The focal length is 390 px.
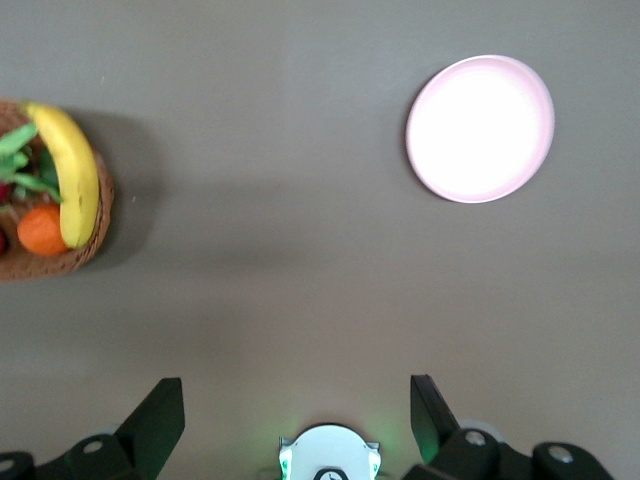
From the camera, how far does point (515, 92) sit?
52.9 cm

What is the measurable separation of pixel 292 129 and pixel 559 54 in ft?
1.245

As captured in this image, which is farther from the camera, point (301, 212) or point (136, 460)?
point (301, 212)

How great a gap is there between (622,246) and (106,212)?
0.770 metres

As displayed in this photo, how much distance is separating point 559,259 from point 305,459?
1.749 feet

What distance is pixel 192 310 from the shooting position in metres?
0.642

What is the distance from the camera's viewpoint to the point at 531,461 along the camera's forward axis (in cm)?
9.9

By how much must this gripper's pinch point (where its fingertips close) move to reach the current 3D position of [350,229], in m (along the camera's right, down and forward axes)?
(0.054, -0.078, 0.434)

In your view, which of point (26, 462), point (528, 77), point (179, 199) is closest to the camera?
point (26, 462)

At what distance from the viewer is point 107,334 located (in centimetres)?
65.8

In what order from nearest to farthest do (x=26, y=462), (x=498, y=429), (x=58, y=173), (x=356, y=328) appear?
1. (x=26, y=462)
2. (x=58, y=173)
3. (x=356, y=328)
4. (x=498, y=429)

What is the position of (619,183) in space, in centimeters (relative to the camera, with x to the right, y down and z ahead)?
(44.2, -8.7, 57.0)

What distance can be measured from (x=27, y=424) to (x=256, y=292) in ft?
1.704

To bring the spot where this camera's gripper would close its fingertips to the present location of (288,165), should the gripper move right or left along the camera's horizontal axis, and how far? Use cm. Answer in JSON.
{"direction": "left", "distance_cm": 3.9}

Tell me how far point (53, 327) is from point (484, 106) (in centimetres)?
77.3

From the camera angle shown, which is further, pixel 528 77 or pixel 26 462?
pixel 528 77

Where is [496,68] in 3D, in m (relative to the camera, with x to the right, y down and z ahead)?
(0.235, -0.234, 0.518)

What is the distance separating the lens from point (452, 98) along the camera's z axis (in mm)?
534

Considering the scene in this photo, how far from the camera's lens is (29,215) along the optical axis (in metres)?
0.522

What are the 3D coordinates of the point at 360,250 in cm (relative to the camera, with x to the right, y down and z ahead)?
(6.0, 1.4, 60.8)

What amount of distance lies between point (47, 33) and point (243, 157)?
0.310m

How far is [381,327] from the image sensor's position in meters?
0.645

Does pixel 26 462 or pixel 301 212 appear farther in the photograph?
pixel 301 212

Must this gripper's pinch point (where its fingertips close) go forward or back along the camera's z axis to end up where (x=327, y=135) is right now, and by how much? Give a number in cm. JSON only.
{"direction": "forward", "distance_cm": 39.5}

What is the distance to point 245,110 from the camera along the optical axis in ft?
1.805

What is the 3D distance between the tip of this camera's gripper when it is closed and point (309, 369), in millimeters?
533

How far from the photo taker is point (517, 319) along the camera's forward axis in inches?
25.08
